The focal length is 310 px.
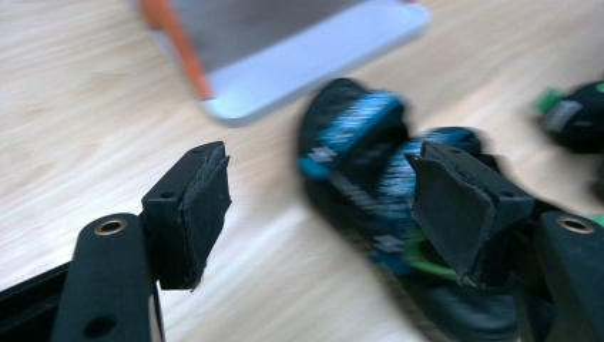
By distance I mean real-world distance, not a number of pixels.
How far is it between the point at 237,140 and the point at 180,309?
0.409ft

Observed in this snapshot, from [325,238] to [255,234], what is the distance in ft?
0.15

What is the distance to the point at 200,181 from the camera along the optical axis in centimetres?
8.5

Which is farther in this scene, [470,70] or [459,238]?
[470,70]

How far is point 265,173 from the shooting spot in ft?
0.75

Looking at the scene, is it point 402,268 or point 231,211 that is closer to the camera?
point 402,268

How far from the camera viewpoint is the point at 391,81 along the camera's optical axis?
0.924 feet

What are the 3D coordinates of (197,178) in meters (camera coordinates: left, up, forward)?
(0.029, -0.002, 0.085)

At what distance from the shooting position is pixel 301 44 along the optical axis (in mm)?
289

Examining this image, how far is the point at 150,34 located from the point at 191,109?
0.11 meters

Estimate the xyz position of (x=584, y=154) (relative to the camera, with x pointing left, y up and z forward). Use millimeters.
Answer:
(-228, 13, 248)

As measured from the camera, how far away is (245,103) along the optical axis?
0.821 ft

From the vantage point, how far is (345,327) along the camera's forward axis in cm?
18.0

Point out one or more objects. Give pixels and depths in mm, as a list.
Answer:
- blurred sandal (356, 136): 181 mm

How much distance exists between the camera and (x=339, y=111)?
0.665 feet

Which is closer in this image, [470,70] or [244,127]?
[244,127]

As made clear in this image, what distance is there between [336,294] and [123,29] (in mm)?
318

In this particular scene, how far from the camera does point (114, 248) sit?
2.53 inches
